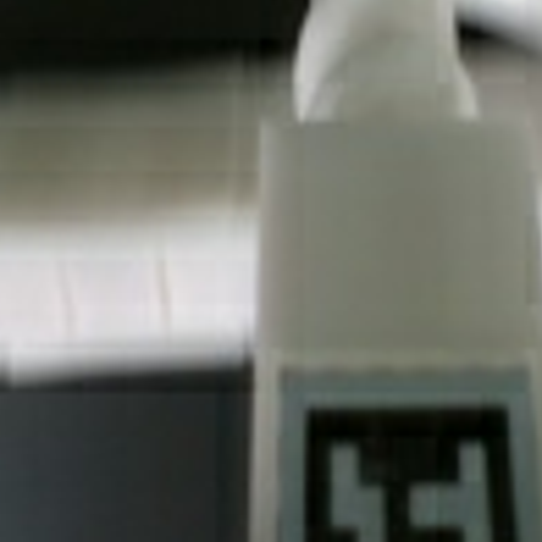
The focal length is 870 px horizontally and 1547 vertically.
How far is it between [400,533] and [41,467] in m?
0.19

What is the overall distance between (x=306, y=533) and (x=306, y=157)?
0.079 feet

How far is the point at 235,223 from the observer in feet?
0.57

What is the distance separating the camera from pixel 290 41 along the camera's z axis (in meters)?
0.19

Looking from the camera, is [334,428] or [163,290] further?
[163,290]

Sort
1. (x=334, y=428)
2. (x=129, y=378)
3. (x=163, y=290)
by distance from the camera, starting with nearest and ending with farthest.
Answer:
(x=334, y=428) → (x=163, y=290) → (x=129, y=378)

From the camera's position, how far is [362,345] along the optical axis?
0.263ft

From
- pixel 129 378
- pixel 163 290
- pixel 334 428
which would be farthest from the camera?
pixel 129 378

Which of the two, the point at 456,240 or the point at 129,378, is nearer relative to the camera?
the point at 456,240

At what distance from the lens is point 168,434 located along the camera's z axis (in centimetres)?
23.9

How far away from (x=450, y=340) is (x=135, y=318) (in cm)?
11.3

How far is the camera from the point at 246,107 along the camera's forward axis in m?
0.19

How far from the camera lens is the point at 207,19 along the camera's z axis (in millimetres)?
192

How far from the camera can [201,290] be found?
0.18m

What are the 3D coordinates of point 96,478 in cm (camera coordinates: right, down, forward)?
(-4.8, 3.3, 24.7)

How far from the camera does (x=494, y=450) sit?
7.5 centimetres

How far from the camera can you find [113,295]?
0.18 meters

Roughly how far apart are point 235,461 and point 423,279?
0.16 metres

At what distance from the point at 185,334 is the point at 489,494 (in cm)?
11.7

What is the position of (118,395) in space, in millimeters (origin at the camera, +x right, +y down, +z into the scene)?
(-40, 19, 234)

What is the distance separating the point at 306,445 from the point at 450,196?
0.82 inches

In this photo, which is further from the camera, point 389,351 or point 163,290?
point 163,290

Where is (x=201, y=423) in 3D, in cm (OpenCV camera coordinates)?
(-1.8, 2.3, 23.6)
